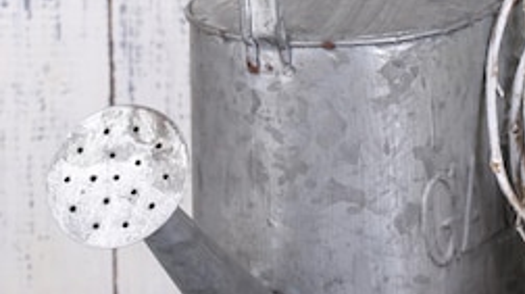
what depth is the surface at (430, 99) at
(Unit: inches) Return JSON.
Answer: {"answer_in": 41.2}
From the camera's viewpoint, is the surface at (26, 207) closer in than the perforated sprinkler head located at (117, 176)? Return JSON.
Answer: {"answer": false}
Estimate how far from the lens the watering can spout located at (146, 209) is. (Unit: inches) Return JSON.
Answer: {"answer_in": 37.1}
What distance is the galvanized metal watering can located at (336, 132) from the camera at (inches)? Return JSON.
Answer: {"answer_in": 40.6}
